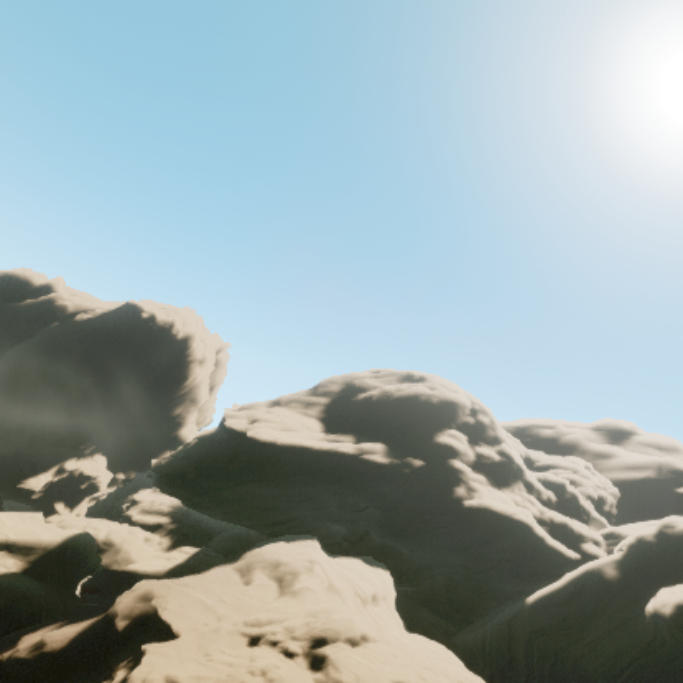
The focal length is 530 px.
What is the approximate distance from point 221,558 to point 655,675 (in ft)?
123

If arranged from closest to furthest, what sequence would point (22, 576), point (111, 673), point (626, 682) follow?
point (111, 673)
point (626, 682)
point (22, 576)

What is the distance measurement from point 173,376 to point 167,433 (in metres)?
11.4

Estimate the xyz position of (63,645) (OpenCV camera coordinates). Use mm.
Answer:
(-10803, 11933, 19770)

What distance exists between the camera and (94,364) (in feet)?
202

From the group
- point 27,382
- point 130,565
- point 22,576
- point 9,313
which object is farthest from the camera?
point 9,313

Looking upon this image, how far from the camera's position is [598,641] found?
28627mm

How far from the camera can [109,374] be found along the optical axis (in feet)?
203

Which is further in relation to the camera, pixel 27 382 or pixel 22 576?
pixel 27 382

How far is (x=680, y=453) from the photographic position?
72132 millimetres

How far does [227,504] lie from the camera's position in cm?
3833

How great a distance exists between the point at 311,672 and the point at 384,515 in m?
21.8

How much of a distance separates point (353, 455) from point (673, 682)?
863 inches

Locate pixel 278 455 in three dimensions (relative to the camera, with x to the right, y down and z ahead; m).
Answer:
(-4.16, 7.87, 35.10)

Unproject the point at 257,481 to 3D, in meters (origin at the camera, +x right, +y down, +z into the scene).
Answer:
(-5.80, 9.96, 36.14)

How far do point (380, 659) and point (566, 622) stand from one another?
1997 cm

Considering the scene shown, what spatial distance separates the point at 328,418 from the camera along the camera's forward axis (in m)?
41.3

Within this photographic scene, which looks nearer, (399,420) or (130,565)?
(399,420)

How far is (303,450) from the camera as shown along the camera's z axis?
34.5 meters

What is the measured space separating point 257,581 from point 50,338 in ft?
162

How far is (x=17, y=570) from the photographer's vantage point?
108 feet

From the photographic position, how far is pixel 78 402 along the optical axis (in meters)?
60.2

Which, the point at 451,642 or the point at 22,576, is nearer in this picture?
the point at 22,576
